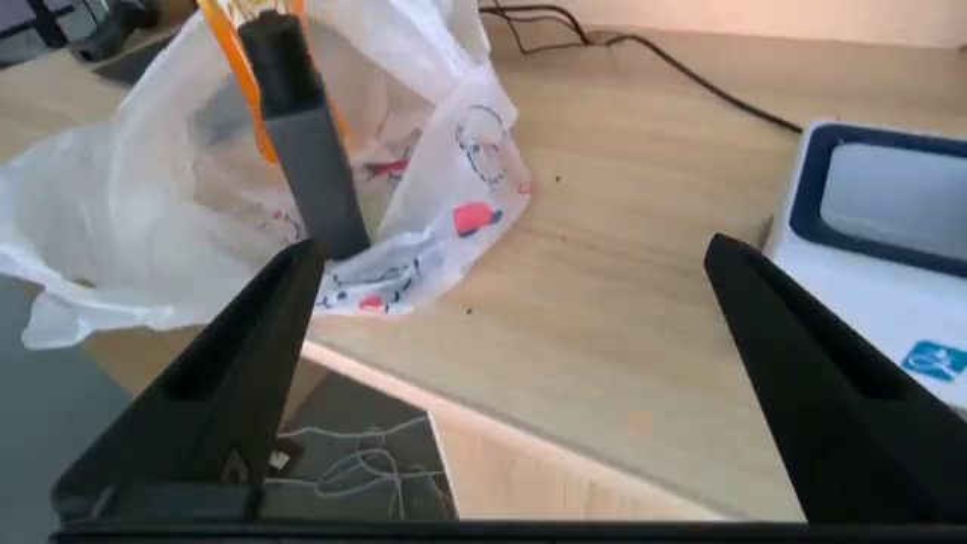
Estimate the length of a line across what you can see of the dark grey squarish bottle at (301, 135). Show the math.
Actual size ≈ 3.3 cm
Opposite edges: (273, 145), (336, 124)
Apparent size = √((336 − 273)² + (145 − 124)²) = 66 px
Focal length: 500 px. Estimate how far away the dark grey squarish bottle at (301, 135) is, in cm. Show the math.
Distance = focal length × actual size ÷ apparent size = 500 × 3.3 ÷ 66 = 25.0 cm
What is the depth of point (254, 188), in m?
0.36
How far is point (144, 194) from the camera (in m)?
0.33
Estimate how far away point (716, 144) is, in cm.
36.4
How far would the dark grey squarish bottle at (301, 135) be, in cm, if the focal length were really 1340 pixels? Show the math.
Distance = focal length × actual size ÷ apparent size = 1340 × 3.3 ÷ 66 = 67.0 cm
